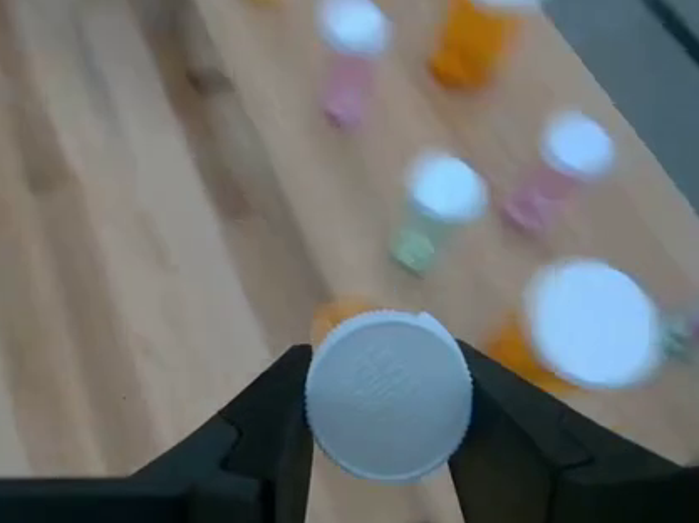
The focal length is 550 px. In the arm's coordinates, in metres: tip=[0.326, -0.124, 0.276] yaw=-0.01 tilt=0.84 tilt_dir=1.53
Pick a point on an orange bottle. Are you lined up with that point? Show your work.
Orange bottle: at (388, 394)
Spot straight below the gripper: (371, 366)
Error right in the picture ≈ -0.001 m
Error up in the picture ≈ -0.012 m
Picture right, in the arm's axes = (cos(yaw), sin(yaw)) = (cos(-0.01), sin(-0.01)) = (1.000, -0.010)
Picture up, in the arm's axes = (-sin(yaw), cos(yaw)) = (0.010, 1.000)
Move = error right × picture right + error up × picture up = -0.001 × (1.000, -0.010) + (-0.012) × (0.010, 1.000) = (-0.001, -0.012) m
Goal = tip + move = (0.326, -0.124) + (-0.001, -0.012) = (0.325, -0.136) m
Length of the move = √((-0.001)² + (-0.012)²) = 0.012 m
Lined up (within 0.02 m)? 0.012 < 0.02, so yes
